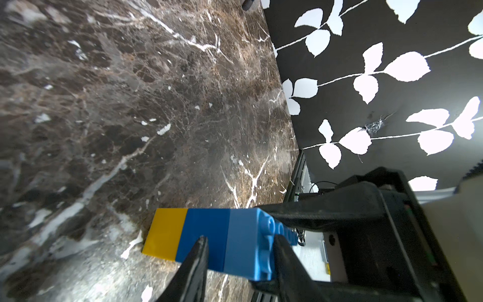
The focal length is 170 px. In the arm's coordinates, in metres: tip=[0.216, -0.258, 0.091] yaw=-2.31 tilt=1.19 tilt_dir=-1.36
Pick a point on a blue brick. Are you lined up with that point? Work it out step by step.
Blue brick: at (206, 224)
Spot straight below the gripper: (237, 242)
Gap right in the image ≈ -0.002 m
Gap up in the image ≈ 0.009 m
Image right, in the arm's axes = (cos(yaw), sin(yaw)) = (cos(-2.31), sin(-2.31)) = (-0.674, -0.739)
Image up, in the arm's axes = (-sin(yaw), cos(yaw)) = (0.739, -0.674)
Move = gap right × image right + gap up × image up = -0.002 × (-0.674, -0.739) + 0.009 × (0.739, -0.674) = (0.008, -0.005) m
Target = tip + move = (0.216, -0.258) + (0.008, -0.005) = (0.224, -0.263) m
Length of the move = √(0.008² + (-0.005)²) = 0.009 m
Lined up (within 0.02 m)? 0.009 < 0.02, so yes
